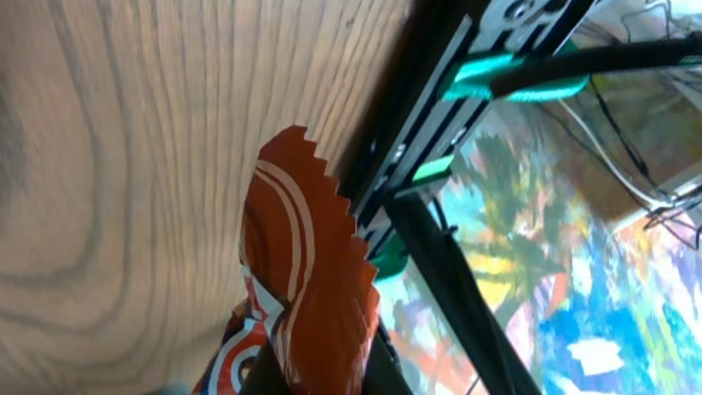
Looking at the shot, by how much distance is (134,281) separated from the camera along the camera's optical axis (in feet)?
0.887

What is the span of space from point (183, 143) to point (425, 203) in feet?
0.574

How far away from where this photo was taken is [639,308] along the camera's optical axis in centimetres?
131.1

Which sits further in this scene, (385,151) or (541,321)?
(541,321)

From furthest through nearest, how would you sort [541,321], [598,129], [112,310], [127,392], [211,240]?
[598,129] → [541,321] → [127,392] → [112,310] → [211,240]

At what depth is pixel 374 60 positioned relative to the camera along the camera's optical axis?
197 millimetres

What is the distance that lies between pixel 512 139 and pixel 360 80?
142.4 centimetres

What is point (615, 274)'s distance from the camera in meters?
1.350

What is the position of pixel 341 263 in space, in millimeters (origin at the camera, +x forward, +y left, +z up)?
(77, 2, -11)

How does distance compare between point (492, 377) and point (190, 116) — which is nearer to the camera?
point (190, 116)

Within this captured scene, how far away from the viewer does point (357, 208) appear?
282mm

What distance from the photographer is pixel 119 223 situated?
21.0 cm

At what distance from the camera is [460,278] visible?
27.1 centimetres

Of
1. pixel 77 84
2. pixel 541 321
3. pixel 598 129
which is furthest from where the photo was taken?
pixel 598 129

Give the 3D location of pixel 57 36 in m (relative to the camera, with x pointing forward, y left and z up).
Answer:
(0.118, 0.080, 0.044)

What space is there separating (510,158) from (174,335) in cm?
128.6

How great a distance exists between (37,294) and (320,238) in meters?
0.224

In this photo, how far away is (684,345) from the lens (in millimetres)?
1283

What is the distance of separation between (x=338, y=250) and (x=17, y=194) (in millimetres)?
148

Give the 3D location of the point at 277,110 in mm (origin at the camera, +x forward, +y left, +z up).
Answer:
(194, 31, 37)

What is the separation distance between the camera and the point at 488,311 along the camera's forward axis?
26.4 centimetres

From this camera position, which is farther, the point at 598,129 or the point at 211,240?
the point at 598,129

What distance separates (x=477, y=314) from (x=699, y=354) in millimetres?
1361
